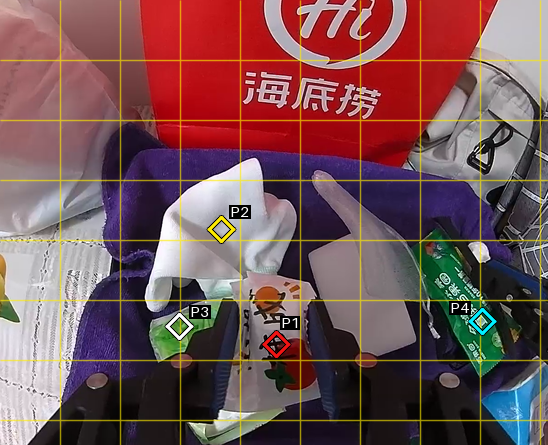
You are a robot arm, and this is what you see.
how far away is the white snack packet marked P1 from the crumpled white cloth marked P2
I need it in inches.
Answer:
2.8 inches
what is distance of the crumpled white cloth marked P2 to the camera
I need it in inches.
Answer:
6.1 inches
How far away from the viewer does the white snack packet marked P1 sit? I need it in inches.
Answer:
4.2 inches
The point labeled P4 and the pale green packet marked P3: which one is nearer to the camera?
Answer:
the pale green packet marked P3
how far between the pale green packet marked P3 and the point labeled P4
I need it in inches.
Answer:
8.3 inches
